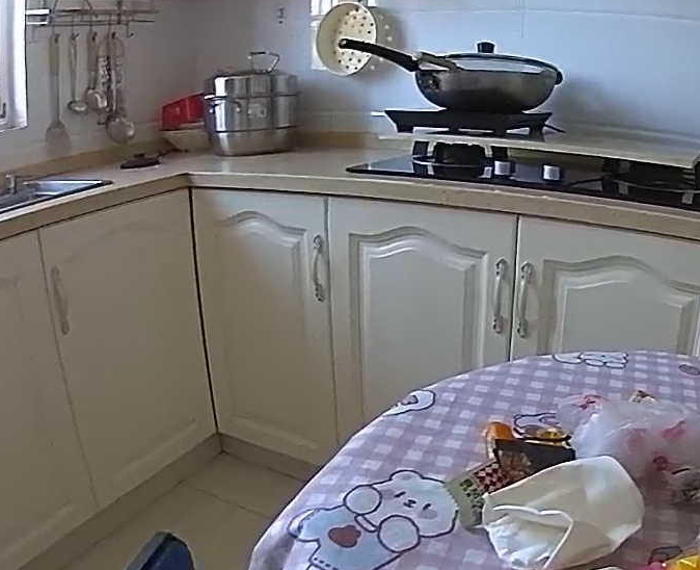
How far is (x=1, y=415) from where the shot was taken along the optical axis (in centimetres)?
114.7

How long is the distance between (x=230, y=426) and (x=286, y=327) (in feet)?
1.308

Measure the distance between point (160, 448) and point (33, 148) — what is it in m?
0.952

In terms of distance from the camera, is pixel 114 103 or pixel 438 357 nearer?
pixel 438 357

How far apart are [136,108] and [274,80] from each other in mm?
535

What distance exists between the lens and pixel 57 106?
1760 millimetres

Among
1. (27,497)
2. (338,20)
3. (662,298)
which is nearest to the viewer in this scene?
(662,298)

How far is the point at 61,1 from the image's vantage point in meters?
1.674

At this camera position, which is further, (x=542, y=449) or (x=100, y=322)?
(x=100, y=322)

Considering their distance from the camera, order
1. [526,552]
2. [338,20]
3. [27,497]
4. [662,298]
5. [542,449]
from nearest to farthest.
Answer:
[526,552] < [542,449] < [662,298] < [27,497] < [338,20]

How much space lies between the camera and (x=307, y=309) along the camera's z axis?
143.9 centimetres

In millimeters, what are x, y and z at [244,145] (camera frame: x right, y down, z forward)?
(-309, -402, 1807)

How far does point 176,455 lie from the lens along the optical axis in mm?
1606

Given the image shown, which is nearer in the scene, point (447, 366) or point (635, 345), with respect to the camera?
point (635, 345)

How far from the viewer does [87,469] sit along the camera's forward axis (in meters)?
1.355

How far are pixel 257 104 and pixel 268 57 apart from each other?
148 mm

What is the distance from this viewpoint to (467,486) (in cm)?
39.6

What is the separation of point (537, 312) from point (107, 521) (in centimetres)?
110.7

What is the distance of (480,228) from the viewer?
115.7 centimetres

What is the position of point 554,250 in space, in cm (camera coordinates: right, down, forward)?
(35.5, -6.5, 108.8)

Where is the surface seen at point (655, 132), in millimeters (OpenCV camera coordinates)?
(742, -397, 1439)

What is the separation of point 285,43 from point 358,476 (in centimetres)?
178.2

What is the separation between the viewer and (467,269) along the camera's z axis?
3.909 feet
